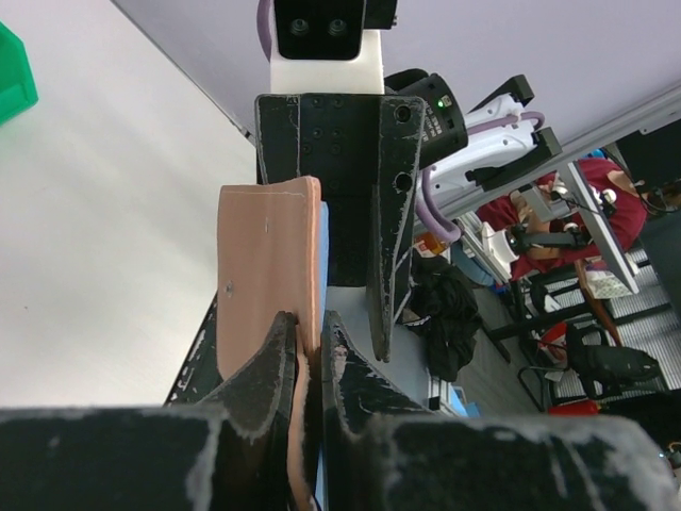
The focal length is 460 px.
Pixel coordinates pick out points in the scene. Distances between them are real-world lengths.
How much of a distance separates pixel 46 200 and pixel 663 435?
4.793m

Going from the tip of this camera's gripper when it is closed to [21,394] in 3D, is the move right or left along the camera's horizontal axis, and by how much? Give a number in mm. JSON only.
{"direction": "left", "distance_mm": 275}

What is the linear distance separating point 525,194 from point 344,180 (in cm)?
91.0

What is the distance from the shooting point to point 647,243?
14.219 ft

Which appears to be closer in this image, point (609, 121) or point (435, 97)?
point (435, 97)

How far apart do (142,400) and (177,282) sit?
154mm

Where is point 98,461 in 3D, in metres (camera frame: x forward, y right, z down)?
(0.031, -0.017, 0.014)

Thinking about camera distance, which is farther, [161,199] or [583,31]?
[583,31]

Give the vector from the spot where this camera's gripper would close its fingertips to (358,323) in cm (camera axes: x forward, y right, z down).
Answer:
(70.6, 4.1, 10.6)

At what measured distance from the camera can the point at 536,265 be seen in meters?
1.700

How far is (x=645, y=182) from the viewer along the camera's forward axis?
0.944 meters

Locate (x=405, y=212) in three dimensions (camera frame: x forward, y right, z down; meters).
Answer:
(0.209, 0.029, -0.019)

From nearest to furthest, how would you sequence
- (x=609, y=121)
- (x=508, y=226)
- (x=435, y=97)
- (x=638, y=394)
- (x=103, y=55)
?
(x=435, y=97)
(x=103, y=55)
(x=609, y=121)
(x=508, y=226)
(x=638, y=394)

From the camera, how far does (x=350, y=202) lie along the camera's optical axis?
0.774 ft

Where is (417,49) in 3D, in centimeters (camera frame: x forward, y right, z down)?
(74.0, 12.2, -32.9)

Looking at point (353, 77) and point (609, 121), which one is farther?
point (609, 121)

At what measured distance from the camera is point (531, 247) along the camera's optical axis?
5.154 feet

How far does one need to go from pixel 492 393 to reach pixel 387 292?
3532 mm

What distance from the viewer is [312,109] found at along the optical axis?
221 millimetres

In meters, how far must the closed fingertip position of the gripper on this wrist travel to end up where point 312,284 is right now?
0.020

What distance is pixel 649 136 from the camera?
0.912 m

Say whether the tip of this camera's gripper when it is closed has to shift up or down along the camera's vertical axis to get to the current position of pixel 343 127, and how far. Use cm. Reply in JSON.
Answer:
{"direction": "up", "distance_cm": 8.1}

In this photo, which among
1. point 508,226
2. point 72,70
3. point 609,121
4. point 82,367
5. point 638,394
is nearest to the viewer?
point 82,367

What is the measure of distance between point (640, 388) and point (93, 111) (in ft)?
15.200

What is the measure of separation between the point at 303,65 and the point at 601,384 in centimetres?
462.7

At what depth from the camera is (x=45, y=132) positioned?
0.510 meters

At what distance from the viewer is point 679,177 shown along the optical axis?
916 millimetres
